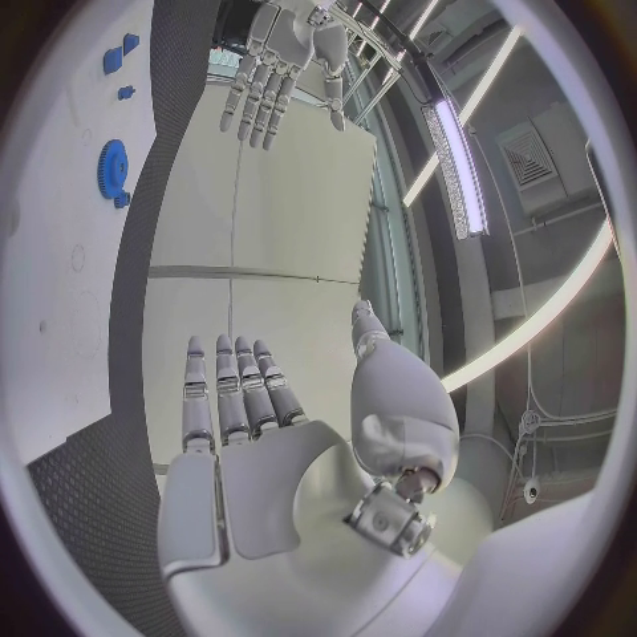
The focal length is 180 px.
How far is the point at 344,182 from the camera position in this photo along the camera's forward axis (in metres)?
0.998

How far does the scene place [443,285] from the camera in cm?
169.5

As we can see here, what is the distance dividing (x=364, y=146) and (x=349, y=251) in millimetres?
616

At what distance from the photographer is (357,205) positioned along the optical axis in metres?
1.081

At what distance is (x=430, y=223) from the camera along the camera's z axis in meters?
1.730

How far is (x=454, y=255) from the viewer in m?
1.529

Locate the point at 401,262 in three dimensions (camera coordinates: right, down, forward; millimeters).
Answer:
(1067, -541, 1957)

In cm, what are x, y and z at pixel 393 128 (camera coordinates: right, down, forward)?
(100.8, -190.3, 161.1)

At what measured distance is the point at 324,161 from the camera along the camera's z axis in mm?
913

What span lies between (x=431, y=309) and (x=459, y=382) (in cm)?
77.1

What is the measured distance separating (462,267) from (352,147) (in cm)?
148.8

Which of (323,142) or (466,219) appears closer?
(466,219)

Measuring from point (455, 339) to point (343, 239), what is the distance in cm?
158.8

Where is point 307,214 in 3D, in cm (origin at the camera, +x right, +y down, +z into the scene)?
(-3.2, -48.2, 96.8)

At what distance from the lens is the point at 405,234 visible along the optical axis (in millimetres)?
1829

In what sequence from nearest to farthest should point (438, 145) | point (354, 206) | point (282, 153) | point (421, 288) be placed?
point (438, 145) < point (282, 153) < point (354, 206) < point (421, 288)

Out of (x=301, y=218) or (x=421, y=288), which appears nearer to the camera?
(x=301, y=218)

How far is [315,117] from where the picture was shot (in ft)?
2.669

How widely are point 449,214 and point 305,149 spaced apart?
5.479ft

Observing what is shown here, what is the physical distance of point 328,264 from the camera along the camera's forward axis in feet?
3.626

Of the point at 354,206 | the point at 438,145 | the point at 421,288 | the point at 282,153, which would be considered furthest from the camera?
the point at 421,288

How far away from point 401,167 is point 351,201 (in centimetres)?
127.1

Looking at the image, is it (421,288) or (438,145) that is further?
(421,288)
